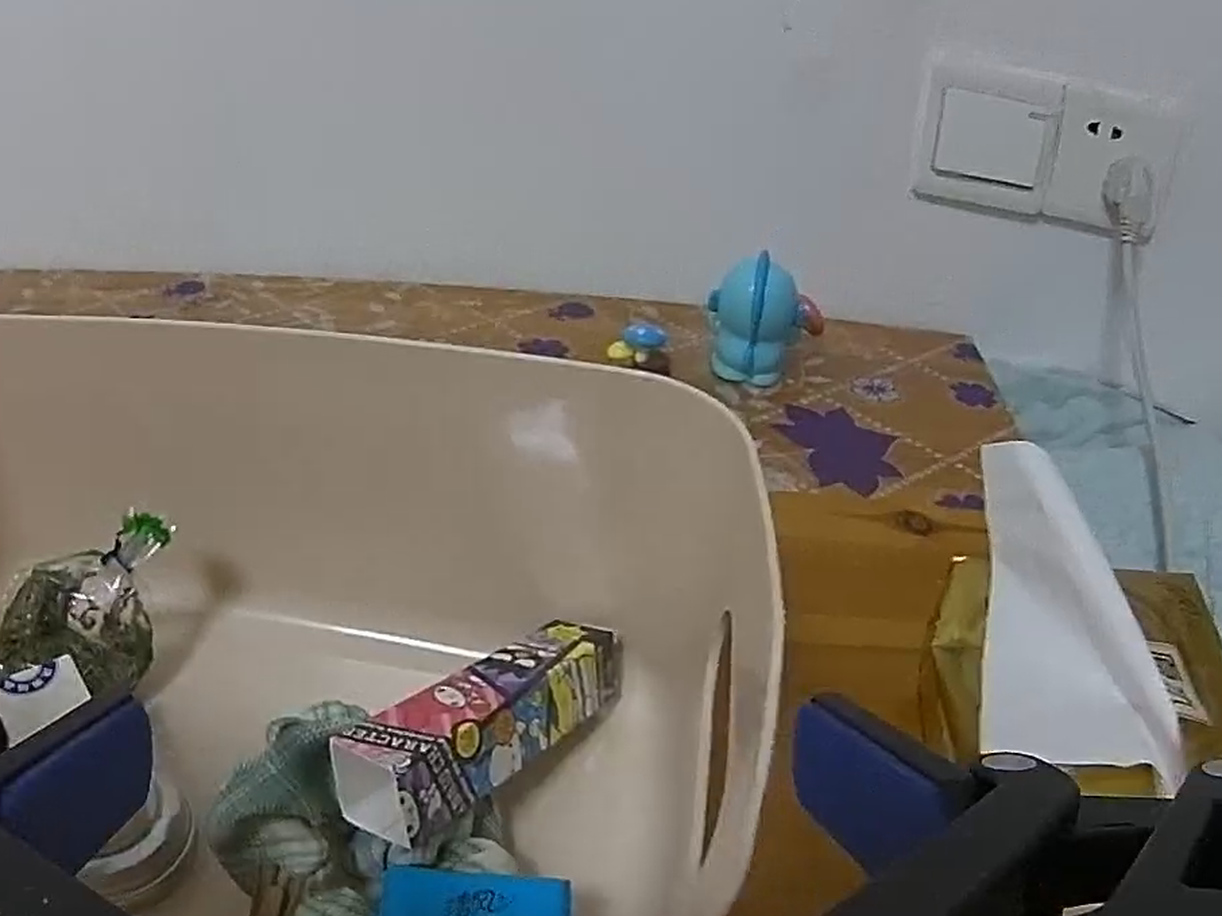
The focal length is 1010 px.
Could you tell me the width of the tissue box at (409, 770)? 3.5 centimetres
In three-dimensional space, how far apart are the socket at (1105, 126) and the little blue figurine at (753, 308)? 26.9 centimetres
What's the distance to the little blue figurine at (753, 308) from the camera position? 50.2 centimetres
